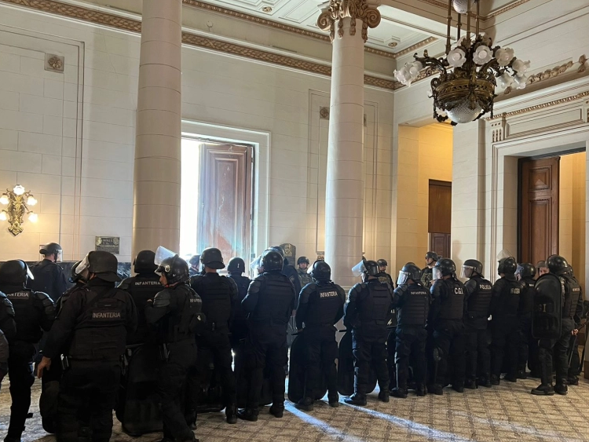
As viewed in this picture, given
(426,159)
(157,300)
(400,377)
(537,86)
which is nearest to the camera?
(157,300)

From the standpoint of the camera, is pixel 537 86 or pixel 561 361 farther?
pixel 537 86

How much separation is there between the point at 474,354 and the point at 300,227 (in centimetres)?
587

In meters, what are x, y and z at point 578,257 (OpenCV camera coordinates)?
(6.69, 0.85, 11.65)

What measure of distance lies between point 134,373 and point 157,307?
871 mm

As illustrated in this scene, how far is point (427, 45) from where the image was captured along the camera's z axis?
40.0 feet

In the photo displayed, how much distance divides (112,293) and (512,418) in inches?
177

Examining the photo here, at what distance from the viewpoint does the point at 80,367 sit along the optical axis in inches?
146

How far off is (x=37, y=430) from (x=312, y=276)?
3291 mm

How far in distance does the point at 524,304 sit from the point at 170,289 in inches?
206

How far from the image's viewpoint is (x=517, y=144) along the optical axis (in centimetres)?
975

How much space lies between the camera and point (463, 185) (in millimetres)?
10839

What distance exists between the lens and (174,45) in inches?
280

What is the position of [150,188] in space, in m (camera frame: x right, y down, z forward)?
(-1.96, -0.44, 6.82)

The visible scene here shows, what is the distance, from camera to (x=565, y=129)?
8800mm

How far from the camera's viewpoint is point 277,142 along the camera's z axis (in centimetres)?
1175

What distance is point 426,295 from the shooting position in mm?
6301

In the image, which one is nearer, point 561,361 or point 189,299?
point 189,299

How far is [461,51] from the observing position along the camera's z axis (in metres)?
5.03

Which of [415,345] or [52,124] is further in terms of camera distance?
[52,124]

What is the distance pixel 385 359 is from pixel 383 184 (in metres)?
7.57

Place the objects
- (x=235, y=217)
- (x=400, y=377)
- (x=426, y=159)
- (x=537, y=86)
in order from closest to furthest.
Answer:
(x=400, y=377)
(x=537, y=86)
(x=235, y=217)
(x=426, y=159)

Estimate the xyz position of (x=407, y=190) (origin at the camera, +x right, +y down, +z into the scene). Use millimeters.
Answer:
(2998, -811, 13239)
